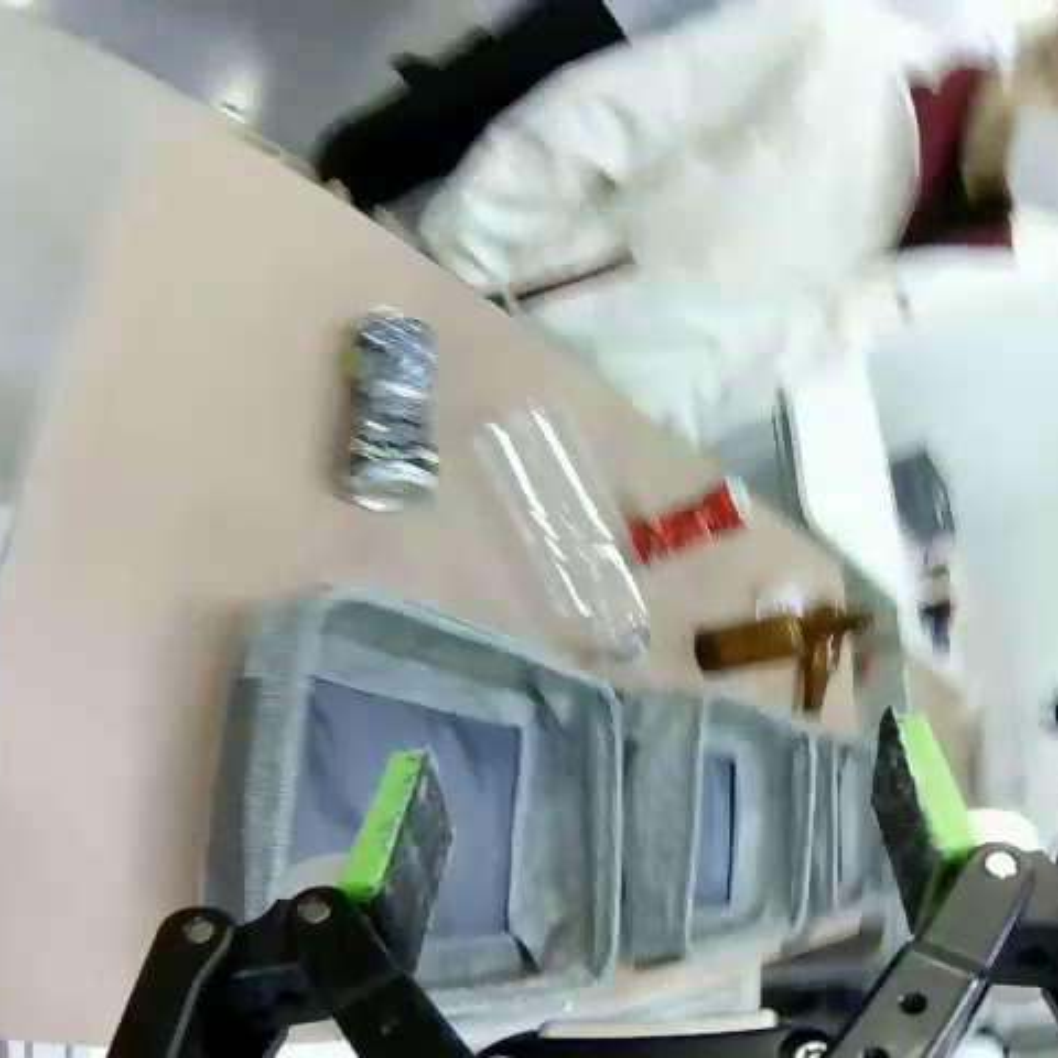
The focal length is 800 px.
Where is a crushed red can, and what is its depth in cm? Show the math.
Position in the image: (721, 512)
Opposite edges: (630, 542), (748, 498)
Span in pixels = sqrt((748 - 630)^2 + (542 - 498)^2) = 126 px
Physical span ≈ 12.1 cm
Depth = focal length * physical span / span in pixels = 800 * 12.1 / 126 = 76.8 cm
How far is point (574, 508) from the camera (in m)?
0.732
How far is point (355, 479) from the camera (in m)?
0.515
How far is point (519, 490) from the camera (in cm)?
67.8
